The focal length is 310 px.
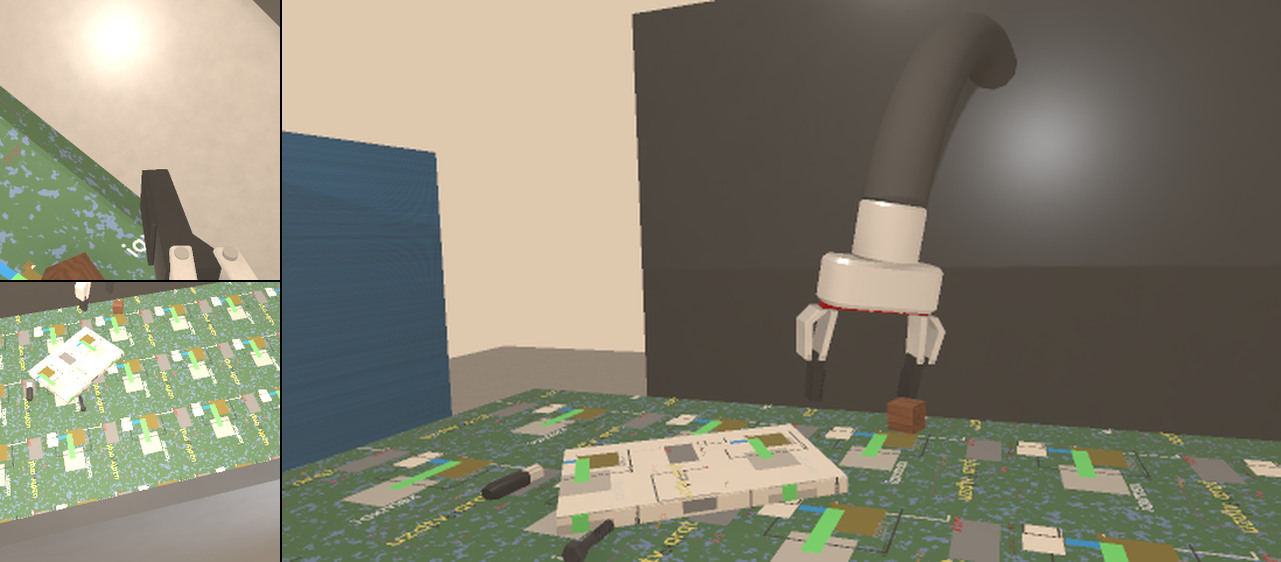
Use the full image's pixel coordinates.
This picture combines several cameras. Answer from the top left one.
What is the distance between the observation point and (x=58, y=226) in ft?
0.55

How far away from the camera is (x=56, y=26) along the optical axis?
36.02 inches

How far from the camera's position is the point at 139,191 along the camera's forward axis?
1.12m

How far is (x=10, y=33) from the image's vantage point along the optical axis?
926 mm

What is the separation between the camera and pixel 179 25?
0.91 m

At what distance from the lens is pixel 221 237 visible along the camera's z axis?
1.18 m

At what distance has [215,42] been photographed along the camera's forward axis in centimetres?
92.4

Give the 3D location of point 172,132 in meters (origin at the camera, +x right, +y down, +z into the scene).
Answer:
(0.104, -0.026, 1.031)

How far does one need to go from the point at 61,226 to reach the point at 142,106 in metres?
0.85

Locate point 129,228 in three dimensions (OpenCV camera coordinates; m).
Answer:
(-0.006, 0.047, 0.167)

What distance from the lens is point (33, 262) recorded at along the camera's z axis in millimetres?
178

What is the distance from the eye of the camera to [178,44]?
36.56 inches

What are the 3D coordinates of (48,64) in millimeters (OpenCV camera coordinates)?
(-288, -238, 957)
